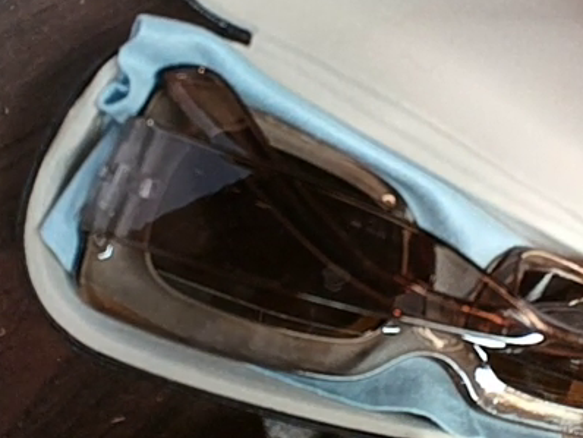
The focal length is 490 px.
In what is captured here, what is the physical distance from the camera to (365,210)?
9.0cm

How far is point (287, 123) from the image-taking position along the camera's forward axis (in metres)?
0.089

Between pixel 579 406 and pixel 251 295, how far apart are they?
0.085 metres

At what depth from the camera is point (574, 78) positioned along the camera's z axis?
69mm

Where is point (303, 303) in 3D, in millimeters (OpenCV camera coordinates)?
(2, 15, 84)

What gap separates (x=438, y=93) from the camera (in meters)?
0.086

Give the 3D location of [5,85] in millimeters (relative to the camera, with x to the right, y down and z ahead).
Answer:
(-60, -27, 88)

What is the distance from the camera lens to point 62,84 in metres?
0.092

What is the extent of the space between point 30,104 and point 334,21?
0.063m

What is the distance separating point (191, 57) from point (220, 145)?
0.055 ft

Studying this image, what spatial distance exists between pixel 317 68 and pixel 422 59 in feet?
0.067

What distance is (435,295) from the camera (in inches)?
3.54

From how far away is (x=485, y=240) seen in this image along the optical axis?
0.320 feet

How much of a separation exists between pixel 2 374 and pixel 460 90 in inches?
4.04

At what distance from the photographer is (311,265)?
0.278 feet

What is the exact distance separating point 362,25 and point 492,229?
51 millimetres

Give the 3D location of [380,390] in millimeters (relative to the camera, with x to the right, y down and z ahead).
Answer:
(16, 32, 88)

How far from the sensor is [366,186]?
0.093 m
